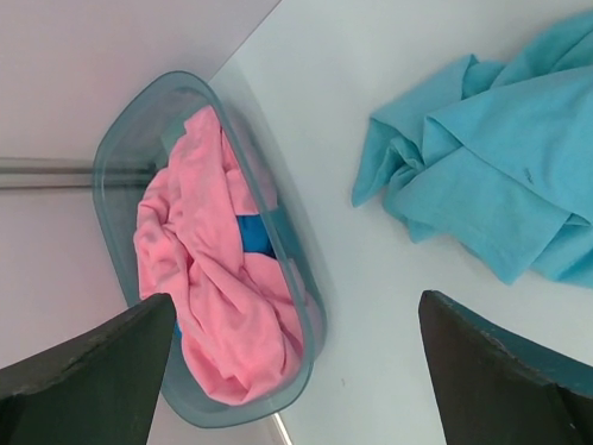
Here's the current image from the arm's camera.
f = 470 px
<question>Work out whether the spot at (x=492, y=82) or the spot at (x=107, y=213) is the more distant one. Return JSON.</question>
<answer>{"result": "spot at (x=107, y=213)"}</answer>
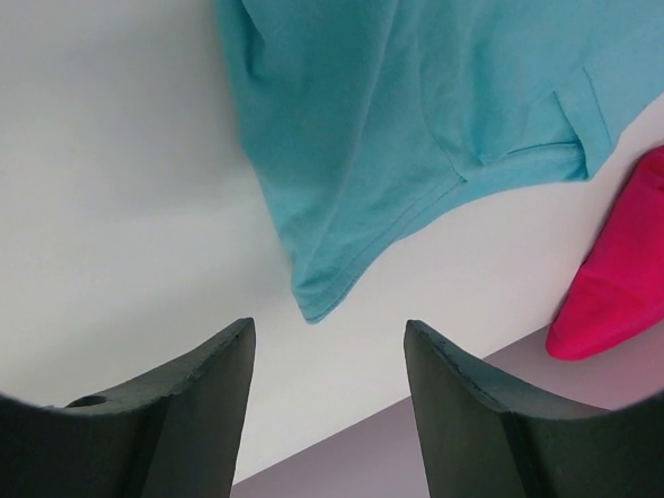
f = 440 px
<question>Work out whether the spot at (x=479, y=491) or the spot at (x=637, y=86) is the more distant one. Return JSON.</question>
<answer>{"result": "spot at (x=637, y=86)"}</answer>
